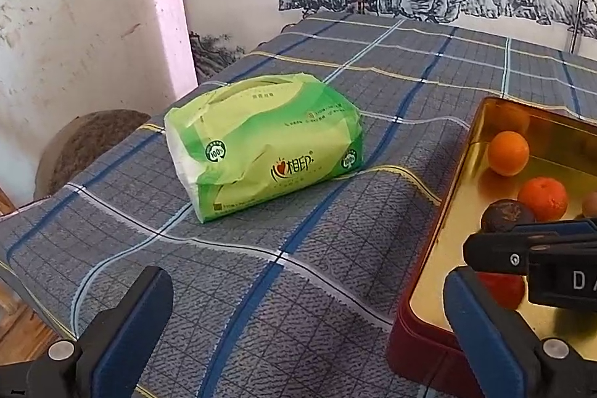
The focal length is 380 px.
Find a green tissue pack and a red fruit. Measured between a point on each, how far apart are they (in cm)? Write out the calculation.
Green tissue pack: pixel (265, 146), depth ≈ 25.4 cm
Red fruit: pixel (502, 288), depth ≈ 17.7 cm
Difference in the image plane ≈ 15.4 cm
Depth difference = 25.4 - 17.7 = 7.7 cm
Total distance = sqrt(difference in the image plane^2 + depth difference^2) = sqrt(15.4^2 + 7.7^2) = 17.2 cm
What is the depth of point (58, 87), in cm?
74.0
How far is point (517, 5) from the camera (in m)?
0.67
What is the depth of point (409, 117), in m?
0.37
